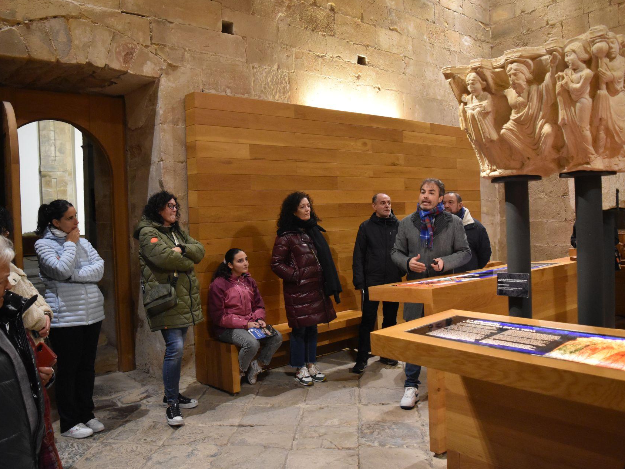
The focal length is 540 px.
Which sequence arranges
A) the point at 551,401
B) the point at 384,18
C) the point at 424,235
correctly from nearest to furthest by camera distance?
the point at 551,401 → the point at 424,235 → the point at 384,18

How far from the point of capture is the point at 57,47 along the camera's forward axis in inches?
152

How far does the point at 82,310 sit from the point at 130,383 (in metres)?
1.36

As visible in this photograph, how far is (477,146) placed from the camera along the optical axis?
2.68 meters

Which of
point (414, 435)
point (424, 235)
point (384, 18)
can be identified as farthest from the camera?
point (384, 18)

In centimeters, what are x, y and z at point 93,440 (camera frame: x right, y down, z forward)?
(-135, 127, 330)

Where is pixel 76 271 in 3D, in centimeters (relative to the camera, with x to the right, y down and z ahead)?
(-147, 23, 333)

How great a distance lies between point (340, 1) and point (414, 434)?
458 centimetres

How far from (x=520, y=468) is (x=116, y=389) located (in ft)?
10.4

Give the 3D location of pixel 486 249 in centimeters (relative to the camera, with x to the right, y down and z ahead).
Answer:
(146, 13, 457)

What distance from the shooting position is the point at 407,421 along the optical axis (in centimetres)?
352

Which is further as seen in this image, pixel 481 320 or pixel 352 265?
pixel 352 265

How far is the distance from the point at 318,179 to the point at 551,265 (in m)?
2.22

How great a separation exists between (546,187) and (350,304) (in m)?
3.94

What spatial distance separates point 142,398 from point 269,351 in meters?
1.02

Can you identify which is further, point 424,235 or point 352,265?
point 352,265

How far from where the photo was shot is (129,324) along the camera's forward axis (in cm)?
477

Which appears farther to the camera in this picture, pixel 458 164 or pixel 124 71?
pixel 458 164

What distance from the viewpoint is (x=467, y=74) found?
8.41ft

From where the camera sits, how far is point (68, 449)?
316cm

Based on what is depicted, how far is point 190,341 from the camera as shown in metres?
4.52

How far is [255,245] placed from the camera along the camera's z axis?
4.73m

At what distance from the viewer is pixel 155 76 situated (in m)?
4.37
